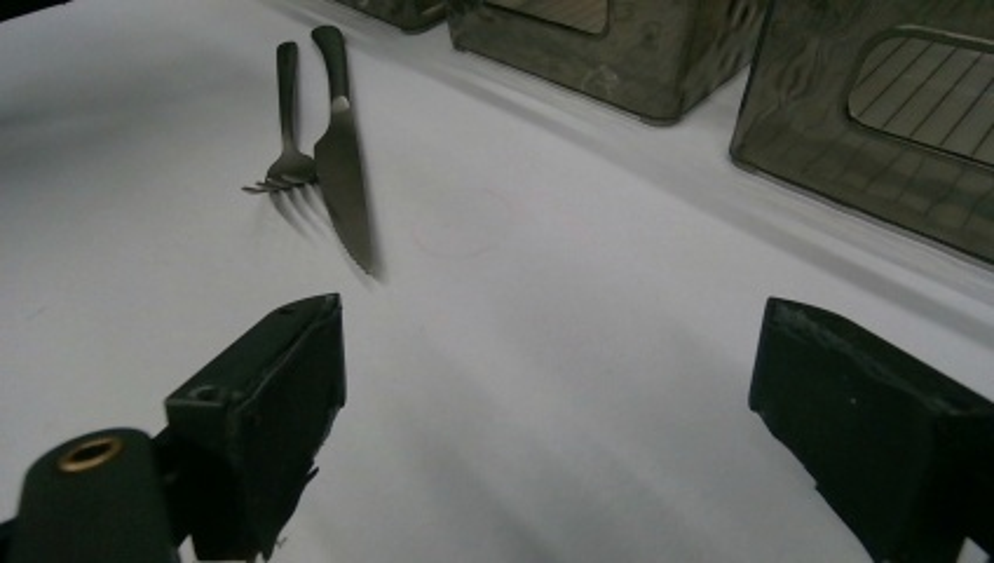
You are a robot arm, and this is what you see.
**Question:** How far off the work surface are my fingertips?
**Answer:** Approximately 42 millimeters

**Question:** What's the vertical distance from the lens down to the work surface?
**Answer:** Approximately 133 millimeters

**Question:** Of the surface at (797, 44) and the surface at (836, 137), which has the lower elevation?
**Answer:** The surface at (836, 137)

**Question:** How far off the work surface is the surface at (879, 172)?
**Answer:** Approximately 17 millimeters

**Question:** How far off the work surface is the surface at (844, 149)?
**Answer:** Approximately 21 millimeters

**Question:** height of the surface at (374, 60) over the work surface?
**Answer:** Approximately 0 millimeters

